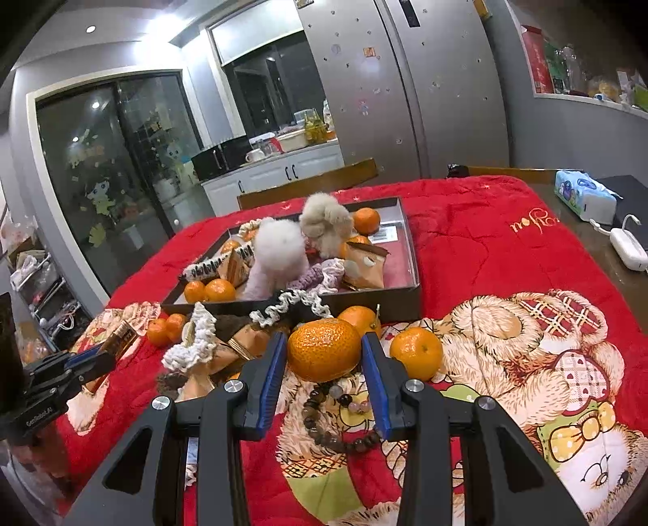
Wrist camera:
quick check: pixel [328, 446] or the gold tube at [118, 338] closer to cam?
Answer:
Pixel [328, 446]
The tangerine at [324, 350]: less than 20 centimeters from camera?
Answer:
Yes
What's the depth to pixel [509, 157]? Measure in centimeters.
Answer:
Around 91.7 centimeters
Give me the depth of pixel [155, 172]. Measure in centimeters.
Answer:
Around 158.9 centimeters
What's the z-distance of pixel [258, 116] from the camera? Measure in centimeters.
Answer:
Around 191.5 centimeters
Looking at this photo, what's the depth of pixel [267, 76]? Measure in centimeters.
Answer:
Around 166.2 centimeters
